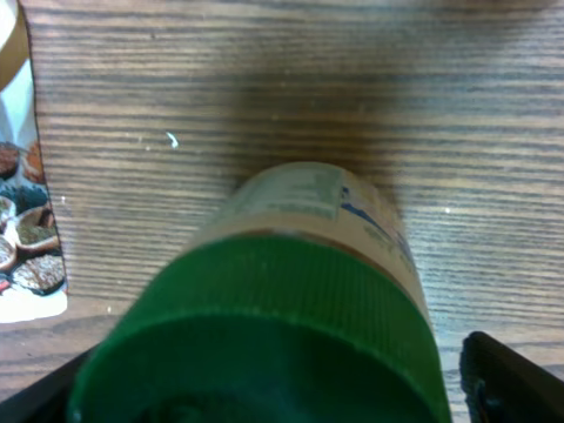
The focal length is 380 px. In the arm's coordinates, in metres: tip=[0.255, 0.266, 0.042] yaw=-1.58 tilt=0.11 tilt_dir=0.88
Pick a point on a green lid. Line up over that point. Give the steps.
Green lid: pixel (270, 334)
Going straight down, the gripper lands at: (324, 256)
Offset right in the image ≈ -0.003 m
Offset up in the image ≈ 0.031 m (measured in the arm's xy plane; from this camera angle, the point appears below the landing spot)
Image right, in the arm's axes = (cos(yaw), sin(yaw)) = (cos(-1.58), sin(-1.58)) = (-0.009, -1.000)
Image up, in the arm's axes = (-sin(yaw), cos(yaw)) = (1.000, -0.009)
Move = offset right × image right + offset up × image up = -0.003 × (-0.009, -1.000) + 0.031 × (1.000, -0.009) = (0.031, 0.003) m
New position = tip + move = (0.255, 0.266) + (0.031, 0.003) = (0.286, 0.269) m
Length of the move = √(0.031² + 0.003²) = 0.031 m
Lined up before the move (within 0.02 m)? 0.031 ≥ 0.02, so no
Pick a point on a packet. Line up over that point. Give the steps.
Packet: pixel (4, 283)
Going straight down, the gripper lands at: (324, 256)
Offset right in the image ≈ -0.121 m
Offset up in the image ≈ -0.011 m
Image right, in the arm's axes = (cos(yaw), sin(yaw)) = (cos(-1.58), sin(-1.58)) = (-0.009, -1.000)
Image up, in the arm's axes = (-sin(yaw), cos(yaw)) = (1.000, -0.009)
Move = offset right × image right + offset up × image up = -0.121 × (-0.009, -1.000) + (-0.011) × (1.000, -0.009) = (-0.010, 0.121) m
New position = tip + move = (0.255, 0.266) + (-0.010, 0.121) = (0.245, 0.387) m
Length of the move = √((-0.010)² + 0.121²) = 0.121 m
Lined up before the move (within 0.02 m)? 0.121 ≥ 0.02, so no
